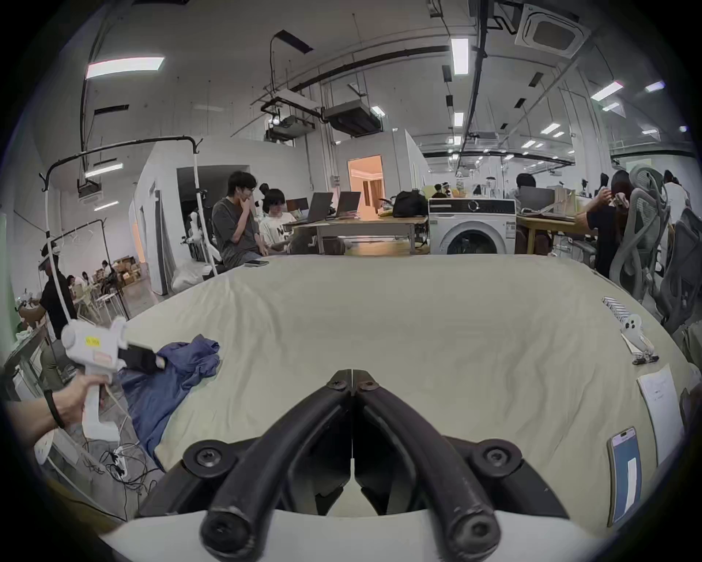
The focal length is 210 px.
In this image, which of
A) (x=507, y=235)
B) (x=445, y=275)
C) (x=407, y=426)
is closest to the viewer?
(x=407, y=426)

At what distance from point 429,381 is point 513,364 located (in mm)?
153

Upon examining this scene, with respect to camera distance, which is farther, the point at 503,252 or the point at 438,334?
the point at 503,252

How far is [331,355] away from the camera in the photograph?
0.367 meters

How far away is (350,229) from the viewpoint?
1325 mm

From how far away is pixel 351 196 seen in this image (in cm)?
157.1

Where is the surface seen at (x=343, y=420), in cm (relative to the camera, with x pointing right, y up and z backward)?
(-0.3, -6.2, -7.9)

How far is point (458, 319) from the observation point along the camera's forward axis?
1.356 ft

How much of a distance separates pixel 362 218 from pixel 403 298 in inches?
36.37

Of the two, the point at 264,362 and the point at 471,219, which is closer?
the point at 264,362

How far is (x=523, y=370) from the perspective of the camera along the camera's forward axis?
0.782 feet

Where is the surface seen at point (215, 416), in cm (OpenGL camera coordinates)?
(-20.6, -20.6, -22.8)

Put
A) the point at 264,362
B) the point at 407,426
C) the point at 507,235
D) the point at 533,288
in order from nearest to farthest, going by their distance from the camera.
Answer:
the point at 407,426
the point at 264,362
the point at 533,288
the point at 507,235

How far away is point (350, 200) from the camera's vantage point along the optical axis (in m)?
1.568

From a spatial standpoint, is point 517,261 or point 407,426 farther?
point 517,261

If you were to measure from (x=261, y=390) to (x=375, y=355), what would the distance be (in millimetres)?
204

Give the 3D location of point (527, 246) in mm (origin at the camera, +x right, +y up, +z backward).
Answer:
(1161, 230, -1031)

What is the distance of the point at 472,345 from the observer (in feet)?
1.079

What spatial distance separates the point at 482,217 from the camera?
1059 millimetres

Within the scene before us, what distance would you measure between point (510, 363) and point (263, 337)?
49.4 centimetres

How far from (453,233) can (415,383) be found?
1.142m

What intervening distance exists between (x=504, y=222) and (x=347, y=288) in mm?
1067

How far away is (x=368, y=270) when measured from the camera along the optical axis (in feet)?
2.667
